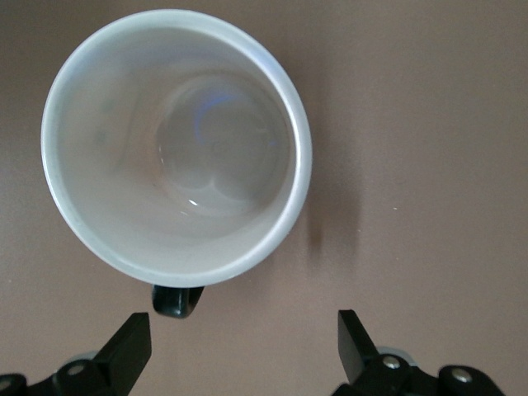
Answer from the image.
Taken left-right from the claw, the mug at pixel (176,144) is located 1.7 in to the left.
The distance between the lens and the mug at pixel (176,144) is 7.5 in.
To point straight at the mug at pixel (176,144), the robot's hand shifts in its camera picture up.
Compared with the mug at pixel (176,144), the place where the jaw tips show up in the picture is lower.
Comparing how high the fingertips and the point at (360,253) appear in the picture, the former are lower.
